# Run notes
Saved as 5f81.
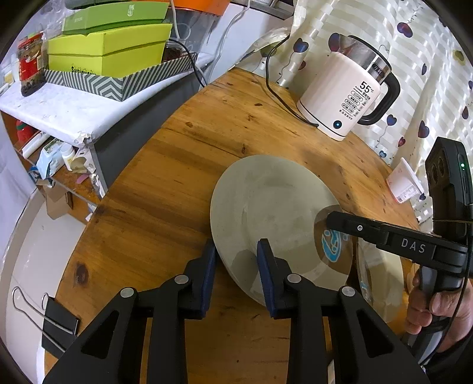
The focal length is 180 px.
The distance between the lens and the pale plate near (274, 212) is 161 mm.
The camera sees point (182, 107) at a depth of 215 mm.
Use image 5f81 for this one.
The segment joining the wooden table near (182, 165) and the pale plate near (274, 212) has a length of 95 mm.
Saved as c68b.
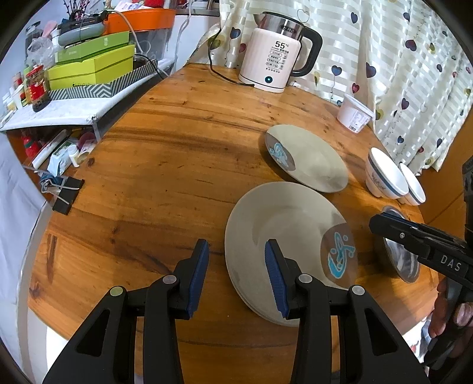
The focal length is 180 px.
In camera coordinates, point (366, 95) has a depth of 510 mm.
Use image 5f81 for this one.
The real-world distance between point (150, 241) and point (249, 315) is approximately 91 mm.
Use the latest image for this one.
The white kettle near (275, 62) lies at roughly 371 mm from the camera.
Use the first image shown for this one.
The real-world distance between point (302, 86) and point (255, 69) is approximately 151 mm.
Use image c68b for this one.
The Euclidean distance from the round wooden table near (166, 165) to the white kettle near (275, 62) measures 403 mm.
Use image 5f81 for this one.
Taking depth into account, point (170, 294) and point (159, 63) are 375 mm apart.
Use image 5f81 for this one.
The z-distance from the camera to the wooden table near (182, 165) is 165 mm.
